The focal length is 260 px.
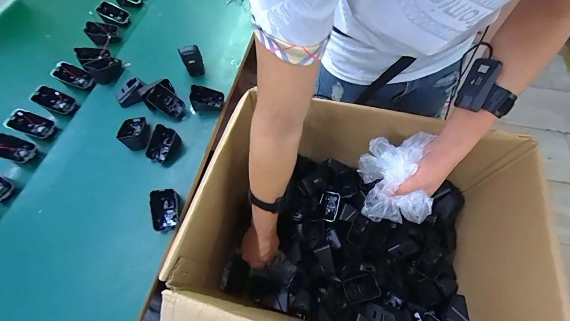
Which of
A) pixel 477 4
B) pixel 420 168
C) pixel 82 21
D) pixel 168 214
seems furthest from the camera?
pixel 82 21

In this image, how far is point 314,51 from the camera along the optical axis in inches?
10.82

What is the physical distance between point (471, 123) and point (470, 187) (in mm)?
245

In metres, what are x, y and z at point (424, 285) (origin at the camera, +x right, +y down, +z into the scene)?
(0.287, 0.257, 0.537)

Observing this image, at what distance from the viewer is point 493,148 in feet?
1.617

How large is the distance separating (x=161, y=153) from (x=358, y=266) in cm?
46.7

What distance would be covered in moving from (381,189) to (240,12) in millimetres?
596

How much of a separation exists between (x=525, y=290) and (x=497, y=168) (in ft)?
0.690

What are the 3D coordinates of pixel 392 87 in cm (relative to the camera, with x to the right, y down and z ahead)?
(22.6, -15.2, 54.9)

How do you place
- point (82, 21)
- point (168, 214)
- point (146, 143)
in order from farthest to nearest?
point (82, 21) → point (146, 143) → point (168, 214)

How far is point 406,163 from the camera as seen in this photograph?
0.414 meters

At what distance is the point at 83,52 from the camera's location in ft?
2.032

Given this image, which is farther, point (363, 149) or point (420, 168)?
point (363, 149)

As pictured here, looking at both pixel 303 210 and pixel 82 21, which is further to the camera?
pixel 82 21

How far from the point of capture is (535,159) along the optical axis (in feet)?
1.379

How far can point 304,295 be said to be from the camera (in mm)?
548

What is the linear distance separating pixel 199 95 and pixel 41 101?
1.098 ft

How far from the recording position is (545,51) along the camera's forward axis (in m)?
0.344

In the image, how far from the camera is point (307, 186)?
64.0 cm

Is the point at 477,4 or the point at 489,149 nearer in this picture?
the point at 477,4

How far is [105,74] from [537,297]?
87.5 cm

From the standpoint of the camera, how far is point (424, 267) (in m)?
0.573

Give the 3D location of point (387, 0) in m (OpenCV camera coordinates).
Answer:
(0.113, -0.175, 0.287)
